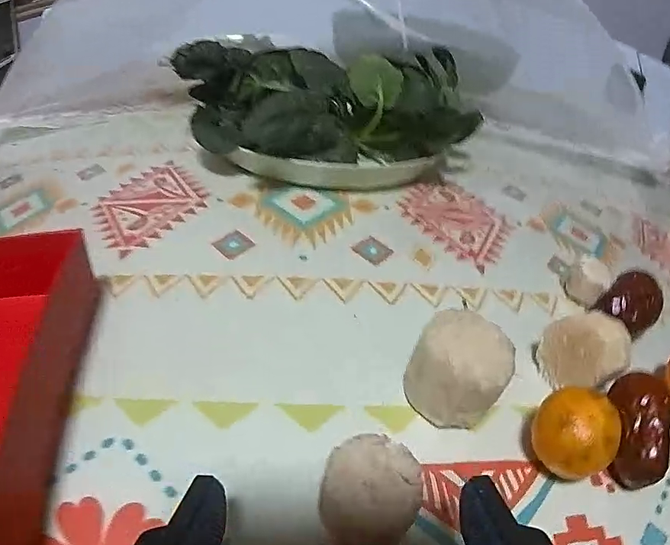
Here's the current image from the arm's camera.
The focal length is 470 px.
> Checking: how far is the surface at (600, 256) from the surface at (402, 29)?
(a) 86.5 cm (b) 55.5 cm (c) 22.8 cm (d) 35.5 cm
c
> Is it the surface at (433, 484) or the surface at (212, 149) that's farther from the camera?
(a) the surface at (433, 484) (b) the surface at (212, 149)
b
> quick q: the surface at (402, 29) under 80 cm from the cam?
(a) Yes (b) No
a
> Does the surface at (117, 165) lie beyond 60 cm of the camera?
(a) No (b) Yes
a
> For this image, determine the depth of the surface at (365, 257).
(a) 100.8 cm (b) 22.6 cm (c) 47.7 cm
b
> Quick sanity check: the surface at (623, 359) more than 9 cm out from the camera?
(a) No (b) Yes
b
